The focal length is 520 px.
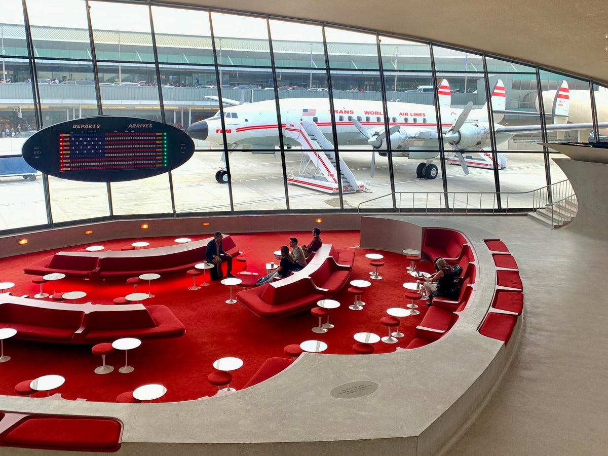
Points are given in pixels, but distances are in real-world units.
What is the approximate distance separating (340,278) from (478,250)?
8.53ft

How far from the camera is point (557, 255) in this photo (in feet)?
33.1

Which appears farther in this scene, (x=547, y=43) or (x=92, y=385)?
(x=547, y=43)

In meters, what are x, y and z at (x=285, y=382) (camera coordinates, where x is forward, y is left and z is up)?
(4.67, 0.17, -1.40)

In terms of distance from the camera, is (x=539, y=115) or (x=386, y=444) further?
(x=539, y=115)

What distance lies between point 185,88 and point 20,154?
464 cm

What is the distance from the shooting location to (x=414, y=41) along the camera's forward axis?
50.1ft

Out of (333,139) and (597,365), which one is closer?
(597,365)

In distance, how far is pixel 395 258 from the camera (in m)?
12.5

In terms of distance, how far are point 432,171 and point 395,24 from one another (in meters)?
5.46

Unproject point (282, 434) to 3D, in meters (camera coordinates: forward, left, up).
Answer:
(3.81, 0.16, -1.53)

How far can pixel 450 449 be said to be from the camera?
4.24 meters

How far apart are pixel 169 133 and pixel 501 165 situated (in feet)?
32.0

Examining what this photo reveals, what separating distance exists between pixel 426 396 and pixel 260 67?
38.0 ft

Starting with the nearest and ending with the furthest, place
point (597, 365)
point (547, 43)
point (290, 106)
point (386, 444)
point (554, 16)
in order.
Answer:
point (386, 444), point (597, 365), point (554, 16), point (547, 43), point (290, 106)

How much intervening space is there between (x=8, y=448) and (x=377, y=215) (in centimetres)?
1112

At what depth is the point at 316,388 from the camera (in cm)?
456

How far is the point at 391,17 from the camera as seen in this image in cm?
1238

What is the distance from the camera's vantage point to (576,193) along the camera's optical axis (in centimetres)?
1191

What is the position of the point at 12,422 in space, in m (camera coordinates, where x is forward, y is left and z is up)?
(3.99, 2.25, -1.50)

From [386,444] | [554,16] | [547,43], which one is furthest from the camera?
[547,43]

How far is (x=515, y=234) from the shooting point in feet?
39.1

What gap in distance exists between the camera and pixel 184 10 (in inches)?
545
